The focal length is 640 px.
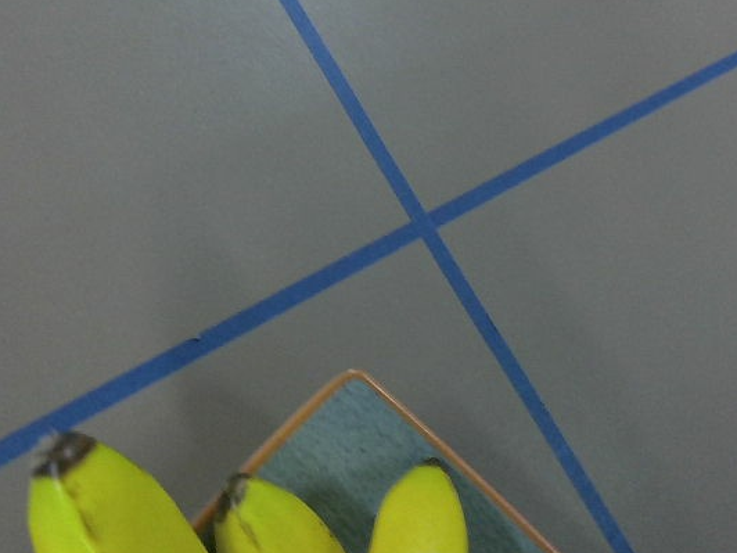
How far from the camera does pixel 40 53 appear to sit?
0.317 meters

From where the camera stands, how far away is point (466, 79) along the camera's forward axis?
15.26 inches

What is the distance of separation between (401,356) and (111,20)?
228mm

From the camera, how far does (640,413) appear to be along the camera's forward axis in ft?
1.181

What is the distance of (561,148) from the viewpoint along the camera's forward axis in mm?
394

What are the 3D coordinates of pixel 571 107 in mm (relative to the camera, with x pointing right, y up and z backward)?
(128, 107, -406)

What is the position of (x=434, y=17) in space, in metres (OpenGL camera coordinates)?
(0.040, 0.158, -0.394)

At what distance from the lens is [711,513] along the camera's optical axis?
14.00 inches

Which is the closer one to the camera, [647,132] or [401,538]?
[401,538]

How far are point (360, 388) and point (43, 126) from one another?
197 millimetres

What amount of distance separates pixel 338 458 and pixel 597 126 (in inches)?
10.82

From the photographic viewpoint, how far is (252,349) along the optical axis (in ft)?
1.012

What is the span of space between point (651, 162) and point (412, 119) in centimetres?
16.4

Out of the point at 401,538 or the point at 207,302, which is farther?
the point at 207,302

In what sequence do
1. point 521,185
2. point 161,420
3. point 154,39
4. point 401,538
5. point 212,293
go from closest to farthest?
1. point 401,538
2. point 161,420
3. point 212,293
4. point 154,39
5. point 521,185

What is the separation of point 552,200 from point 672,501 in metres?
0.181

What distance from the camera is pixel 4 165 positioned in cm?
29.8

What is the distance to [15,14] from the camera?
0.319 m

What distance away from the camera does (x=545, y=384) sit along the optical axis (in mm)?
348

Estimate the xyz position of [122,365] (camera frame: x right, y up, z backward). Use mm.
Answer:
(-111, -40, -290)

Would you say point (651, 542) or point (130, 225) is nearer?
point (130, 225)

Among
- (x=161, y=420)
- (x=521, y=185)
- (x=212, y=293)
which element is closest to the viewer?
(x=161, y=420)
